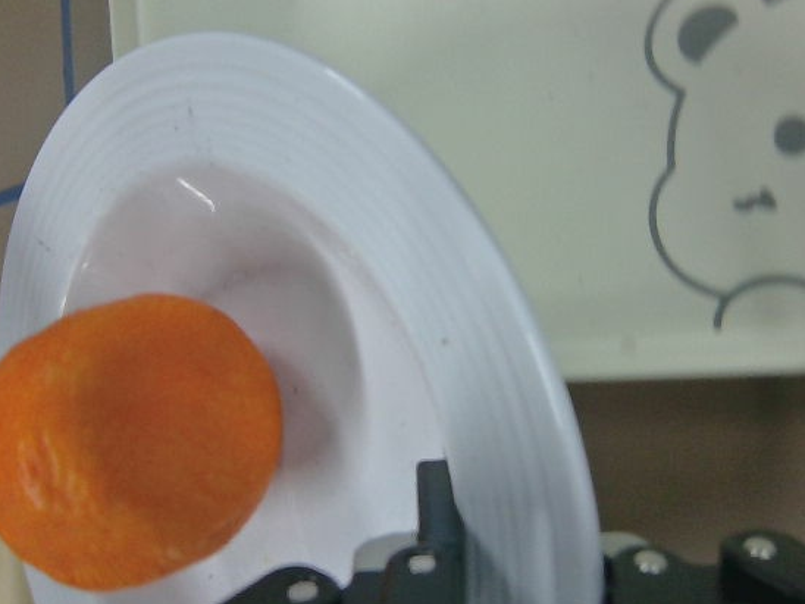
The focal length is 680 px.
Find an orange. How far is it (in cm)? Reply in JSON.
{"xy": [124, 443], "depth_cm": 15.0}
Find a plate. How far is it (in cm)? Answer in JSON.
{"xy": [219, 169], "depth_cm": 16.1}
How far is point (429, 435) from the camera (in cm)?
16.1
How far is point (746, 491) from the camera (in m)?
0.188
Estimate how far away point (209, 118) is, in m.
0.158
